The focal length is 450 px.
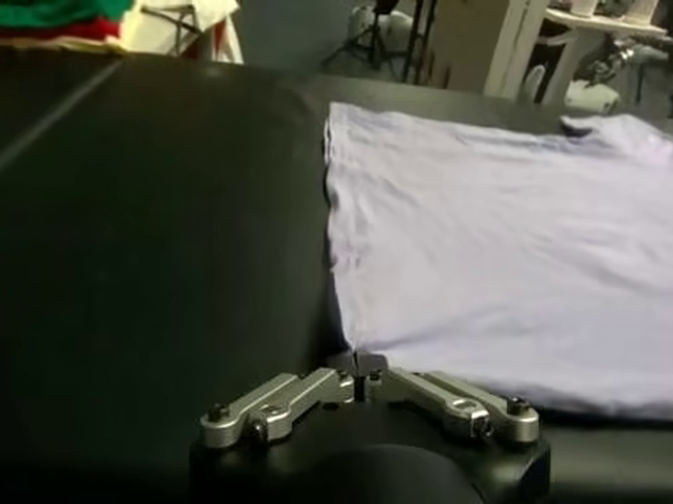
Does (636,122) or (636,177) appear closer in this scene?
(636,177)

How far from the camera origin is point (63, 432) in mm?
221

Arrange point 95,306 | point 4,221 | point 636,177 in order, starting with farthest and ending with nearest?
point 636,177 > point 4,221 > point 95,306

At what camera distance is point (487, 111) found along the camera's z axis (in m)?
0.622

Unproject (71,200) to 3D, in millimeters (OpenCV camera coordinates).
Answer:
(-214, -41, 362)

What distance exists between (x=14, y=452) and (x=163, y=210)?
20.3 centimetres

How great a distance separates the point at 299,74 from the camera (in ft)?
2.115

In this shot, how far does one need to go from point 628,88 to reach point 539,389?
166.73 inches

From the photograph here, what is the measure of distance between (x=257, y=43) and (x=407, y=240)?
3.555 meters

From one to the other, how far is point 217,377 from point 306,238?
0.462 ft

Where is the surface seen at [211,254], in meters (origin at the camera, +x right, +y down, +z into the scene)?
(-0.092, 0.002, 0.333)

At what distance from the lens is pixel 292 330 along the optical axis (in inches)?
11.32

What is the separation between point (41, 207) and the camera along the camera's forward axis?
1.152ft

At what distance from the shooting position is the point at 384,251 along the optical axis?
0.355 m

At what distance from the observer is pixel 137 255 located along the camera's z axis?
322 millimetres

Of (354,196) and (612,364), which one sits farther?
(354,196)

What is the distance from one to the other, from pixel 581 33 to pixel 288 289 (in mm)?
1553

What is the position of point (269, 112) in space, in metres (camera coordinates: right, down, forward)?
(-0.079, -0.164, 0.533)

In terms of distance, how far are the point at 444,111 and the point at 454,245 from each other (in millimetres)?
300

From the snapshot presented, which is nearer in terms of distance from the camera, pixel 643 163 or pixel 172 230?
pixel 172 230

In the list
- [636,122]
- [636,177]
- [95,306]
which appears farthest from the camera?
[636,122]

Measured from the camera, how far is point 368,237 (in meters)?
0.365

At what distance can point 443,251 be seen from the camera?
14.34 inches
